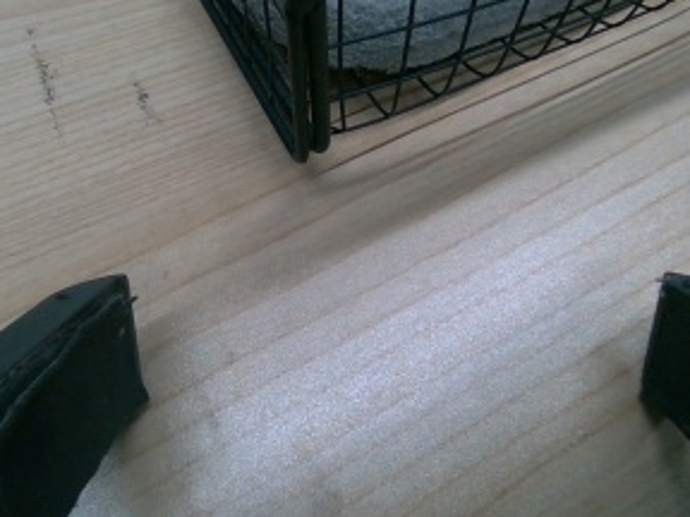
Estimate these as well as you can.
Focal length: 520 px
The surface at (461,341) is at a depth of 10.1 cm.
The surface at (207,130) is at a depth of 12.5 cm.
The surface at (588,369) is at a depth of 9.9 cm.
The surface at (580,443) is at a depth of 9.3 cm.
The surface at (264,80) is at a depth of 12.3 cm.
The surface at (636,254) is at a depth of 11.0 cm.
